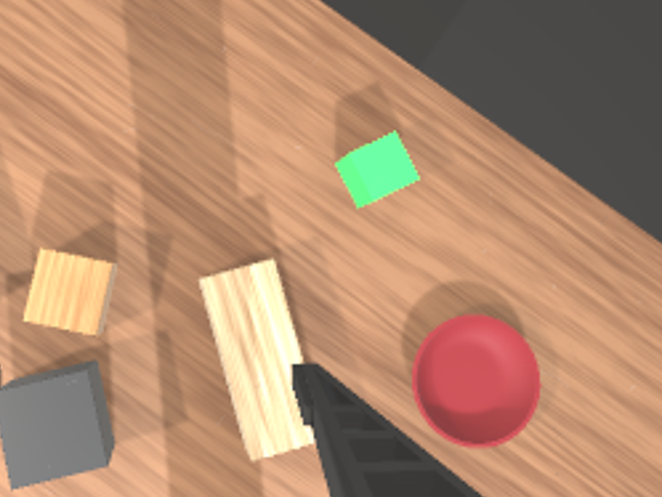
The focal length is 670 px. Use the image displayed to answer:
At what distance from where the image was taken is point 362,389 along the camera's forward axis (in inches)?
17.99

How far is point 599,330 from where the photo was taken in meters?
0.500

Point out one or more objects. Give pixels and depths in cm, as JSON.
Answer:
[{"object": "cube", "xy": [70, 291], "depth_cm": 37.2}, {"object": "bowl", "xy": [477, 381], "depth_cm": 47.2}, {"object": "block", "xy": [256, 354], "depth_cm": 40.4}]

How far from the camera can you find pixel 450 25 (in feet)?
4.533

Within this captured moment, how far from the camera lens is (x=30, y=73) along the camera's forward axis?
415 millimetres
